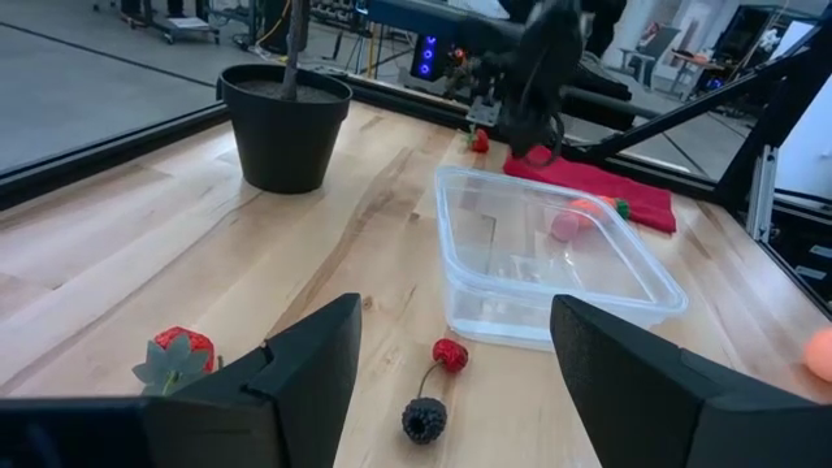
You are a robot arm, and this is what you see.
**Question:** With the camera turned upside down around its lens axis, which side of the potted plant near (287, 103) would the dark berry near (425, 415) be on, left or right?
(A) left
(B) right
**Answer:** (A) left

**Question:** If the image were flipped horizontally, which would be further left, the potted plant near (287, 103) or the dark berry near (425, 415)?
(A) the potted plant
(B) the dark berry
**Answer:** (B) the dark berry

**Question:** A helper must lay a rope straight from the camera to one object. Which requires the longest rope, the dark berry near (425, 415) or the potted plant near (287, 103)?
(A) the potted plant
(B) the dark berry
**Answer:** (A) the potted plant

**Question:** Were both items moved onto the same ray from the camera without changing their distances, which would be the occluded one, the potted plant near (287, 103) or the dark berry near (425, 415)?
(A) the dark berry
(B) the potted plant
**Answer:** (B) the potted plant

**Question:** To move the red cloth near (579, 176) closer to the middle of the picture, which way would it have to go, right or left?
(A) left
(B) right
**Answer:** (A) left

